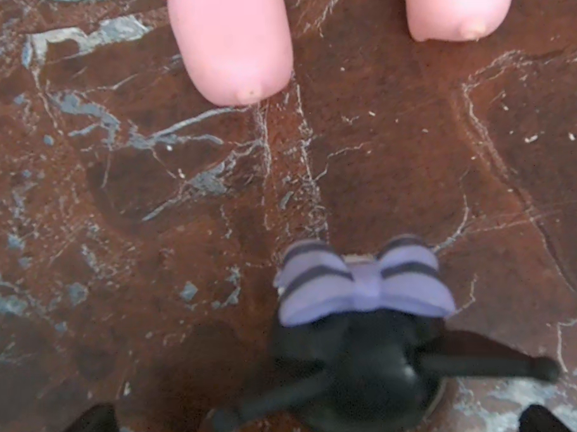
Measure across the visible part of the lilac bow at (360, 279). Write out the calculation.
Physical size ≈ 2.8 cm
Edge pixels: (275, 284), (437, 275)
Apparent size = √((437 − 275)² + (284 − 275)²) = 162 px
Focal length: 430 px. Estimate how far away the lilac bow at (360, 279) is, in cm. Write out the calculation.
Distance from the camera = focal length × physical size ÷ apparent size = 430 × 2.8 ÷ 162 = 7.4 cm
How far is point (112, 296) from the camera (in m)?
0.117
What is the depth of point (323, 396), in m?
0.073
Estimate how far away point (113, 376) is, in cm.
11.3
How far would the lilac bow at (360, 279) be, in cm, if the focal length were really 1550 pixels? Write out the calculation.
Distance from the camera = focal length × physical size ÷ apparent size = 1550 × 2.8 ÷ 162 = 26.8 cm
